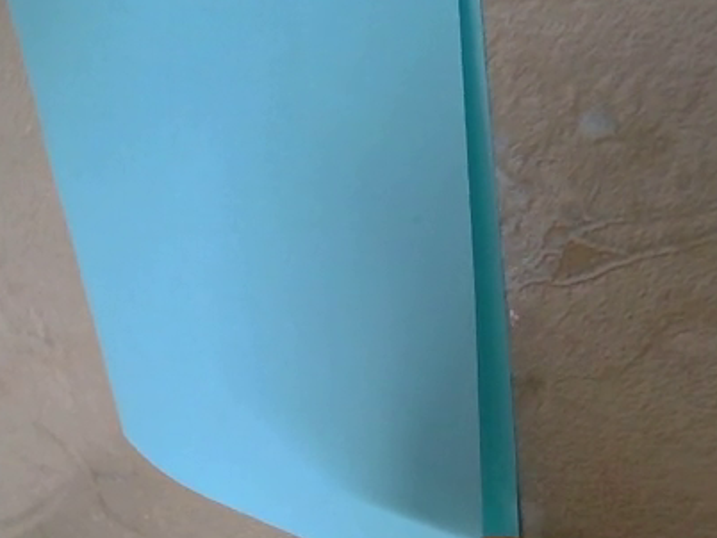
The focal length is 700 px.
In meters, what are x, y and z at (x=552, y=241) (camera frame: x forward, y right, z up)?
(0.076, 0.021, 0.003)

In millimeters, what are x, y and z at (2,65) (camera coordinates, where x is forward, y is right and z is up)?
(146, -71, 41)

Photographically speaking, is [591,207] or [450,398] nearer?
[591,207]

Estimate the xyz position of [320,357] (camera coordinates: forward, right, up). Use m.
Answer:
(0.109, -0.006, -0.014)

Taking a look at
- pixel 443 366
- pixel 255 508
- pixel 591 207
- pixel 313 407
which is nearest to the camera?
pixel 591 207

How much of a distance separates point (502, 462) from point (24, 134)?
12.0 cm

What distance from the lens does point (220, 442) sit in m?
0.14

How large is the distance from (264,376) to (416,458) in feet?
0.11

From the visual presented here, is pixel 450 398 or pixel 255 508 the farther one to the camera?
pixel 255 508

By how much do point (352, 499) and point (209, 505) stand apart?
5.3 cm

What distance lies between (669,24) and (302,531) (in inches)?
4.29

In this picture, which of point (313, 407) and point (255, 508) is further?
point (255, 508)

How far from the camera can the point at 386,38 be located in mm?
81

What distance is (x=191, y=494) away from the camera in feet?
0.53

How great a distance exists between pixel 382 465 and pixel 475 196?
0.05 m

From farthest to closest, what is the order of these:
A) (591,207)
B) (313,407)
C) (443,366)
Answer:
(313,407)
(443,366)
(591,207)

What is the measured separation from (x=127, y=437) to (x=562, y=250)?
0.436 ft

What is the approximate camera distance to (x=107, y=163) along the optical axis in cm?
13.2

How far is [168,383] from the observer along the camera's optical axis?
148 millimetres

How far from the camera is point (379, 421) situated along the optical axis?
4.15 inches

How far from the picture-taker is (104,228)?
0.14 metres

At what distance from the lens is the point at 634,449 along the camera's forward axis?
7.8 cm

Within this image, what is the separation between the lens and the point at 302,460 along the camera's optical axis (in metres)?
0.12
